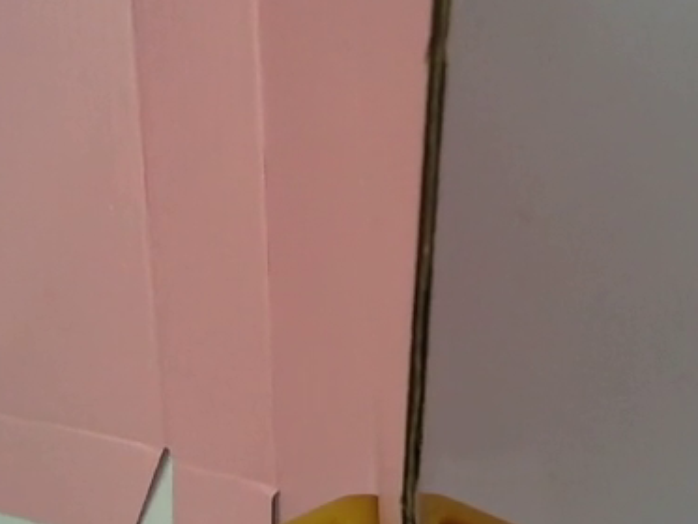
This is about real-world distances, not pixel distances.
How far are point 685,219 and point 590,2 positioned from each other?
0.178 feet

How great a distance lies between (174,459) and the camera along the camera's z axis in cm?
19.5

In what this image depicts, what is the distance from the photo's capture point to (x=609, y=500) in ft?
0.57

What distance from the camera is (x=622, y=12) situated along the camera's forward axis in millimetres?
162

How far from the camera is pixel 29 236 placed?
0.615 ft

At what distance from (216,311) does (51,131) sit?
2.28 inches

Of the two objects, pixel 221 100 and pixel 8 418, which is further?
pixel 8 418

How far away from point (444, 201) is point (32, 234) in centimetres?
10.3

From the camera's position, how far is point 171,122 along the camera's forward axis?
169 mm

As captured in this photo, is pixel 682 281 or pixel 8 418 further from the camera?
pixel 8 418

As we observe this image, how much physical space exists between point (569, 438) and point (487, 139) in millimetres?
76

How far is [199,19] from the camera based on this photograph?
0.16 m

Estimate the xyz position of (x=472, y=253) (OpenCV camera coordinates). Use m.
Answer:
(0.031, -0.002, 0.180)

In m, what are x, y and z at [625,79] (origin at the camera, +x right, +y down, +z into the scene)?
(0.063, -0.042, 0.163)

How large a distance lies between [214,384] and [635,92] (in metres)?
0.12

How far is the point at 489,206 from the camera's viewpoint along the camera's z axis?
17.7 cm

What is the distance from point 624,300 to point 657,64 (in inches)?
2.14

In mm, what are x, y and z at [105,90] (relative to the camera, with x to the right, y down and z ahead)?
(-56, -40, 172)

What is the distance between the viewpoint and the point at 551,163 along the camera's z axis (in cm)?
17.1

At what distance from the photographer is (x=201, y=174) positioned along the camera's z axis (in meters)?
0.17
